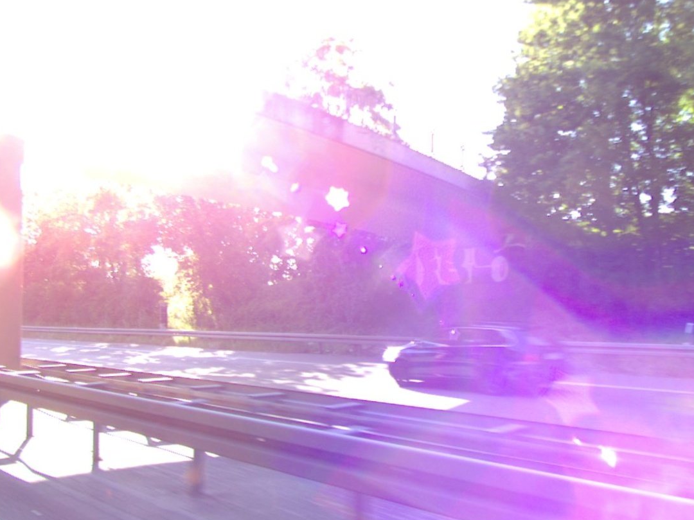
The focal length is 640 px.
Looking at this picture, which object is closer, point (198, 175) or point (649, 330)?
point (198, 175)

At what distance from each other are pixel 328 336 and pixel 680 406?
1556cm

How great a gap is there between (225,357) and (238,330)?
950cm

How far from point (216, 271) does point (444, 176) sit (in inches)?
812

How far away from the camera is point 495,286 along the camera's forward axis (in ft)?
93.1

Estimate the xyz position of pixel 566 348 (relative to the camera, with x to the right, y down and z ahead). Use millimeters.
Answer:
(4081, 1596, 11495)

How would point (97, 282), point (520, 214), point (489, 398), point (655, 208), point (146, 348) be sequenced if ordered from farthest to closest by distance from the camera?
point (97, 282) > point (146, 348) > point (520, 214) > point (655, 208) > point (489, 398)

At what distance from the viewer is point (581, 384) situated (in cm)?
1120

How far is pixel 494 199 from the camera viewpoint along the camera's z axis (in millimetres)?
21699

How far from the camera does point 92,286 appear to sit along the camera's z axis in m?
48.0

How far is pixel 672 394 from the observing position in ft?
39.1

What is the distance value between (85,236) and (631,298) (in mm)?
34627

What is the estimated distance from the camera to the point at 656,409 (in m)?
10.4

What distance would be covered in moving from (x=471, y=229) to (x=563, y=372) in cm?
1533

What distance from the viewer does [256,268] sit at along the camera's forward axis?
1463 inches

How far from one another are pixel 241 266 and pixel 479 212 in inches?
717

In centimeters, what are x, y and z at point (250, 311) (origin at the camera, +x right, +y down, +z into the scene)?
(-505, 267, 3497)

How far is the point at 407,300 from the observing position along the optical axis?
1222 inches

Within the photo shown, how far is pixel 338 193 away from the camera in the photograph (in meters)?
18.7

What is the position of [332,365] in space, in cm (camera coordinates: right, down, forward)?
(-44, 327, 2038)

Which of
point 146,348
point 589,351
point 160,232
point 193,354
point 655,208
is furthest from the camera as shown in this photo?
point 160,232

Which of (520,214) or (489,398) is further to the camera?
(520,214)

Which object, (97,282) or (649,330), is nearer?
(649,330)
